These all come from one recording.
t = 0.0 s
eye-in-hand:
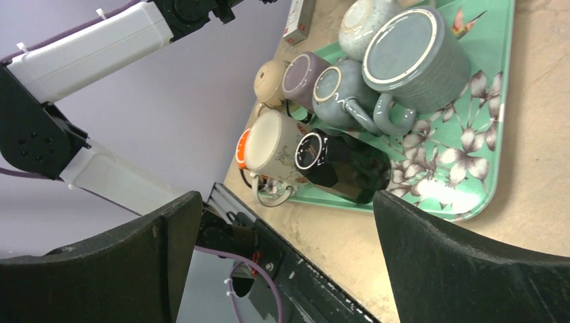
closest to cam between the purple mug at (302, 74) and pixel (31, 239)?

the purple mug at (302, 74)

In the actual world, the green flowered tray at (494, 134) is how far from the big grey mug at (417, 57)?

11.4cm

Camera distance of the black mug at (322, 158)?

33.1cm

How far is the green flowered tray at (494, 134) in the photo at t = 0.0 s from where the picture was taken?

30.1cm

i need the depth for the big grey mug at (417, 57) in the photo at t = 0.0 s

30.2cm

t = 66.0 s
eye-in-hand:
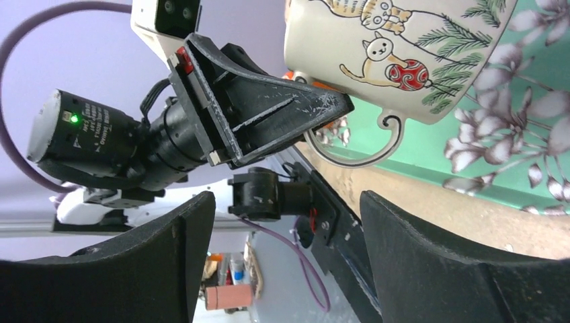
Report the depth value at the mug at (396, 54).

16.7cm

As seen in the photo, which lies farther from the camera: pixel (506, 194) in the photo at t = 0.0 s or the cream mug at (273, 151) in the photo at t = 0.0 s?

the cream mug at (273, 151) in the photo at t = 0.0 s

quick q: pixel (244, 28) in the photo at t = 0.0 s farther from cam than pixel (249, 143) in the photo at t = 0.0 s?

yes

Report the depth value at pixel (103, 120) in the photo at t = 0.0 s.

64.4cm

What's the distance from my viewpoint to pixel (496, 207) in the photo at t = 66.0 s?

24.5cm

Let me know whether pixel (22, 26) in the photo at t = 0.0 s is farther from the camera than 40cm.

yes

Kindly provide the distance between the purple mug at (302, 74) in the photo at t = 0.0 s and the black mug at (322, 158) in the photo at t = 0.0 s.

19.0cm

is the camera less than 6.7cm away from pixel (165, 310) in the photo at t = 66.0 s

no

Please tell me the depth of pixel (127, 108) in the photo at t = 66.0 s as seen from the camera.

63.9cm

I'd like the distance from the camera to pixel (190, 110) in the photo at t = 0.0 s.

73.4cm

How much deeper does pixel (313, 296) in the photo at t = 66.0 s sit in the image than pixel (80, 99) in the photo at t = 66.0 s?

31.1cm

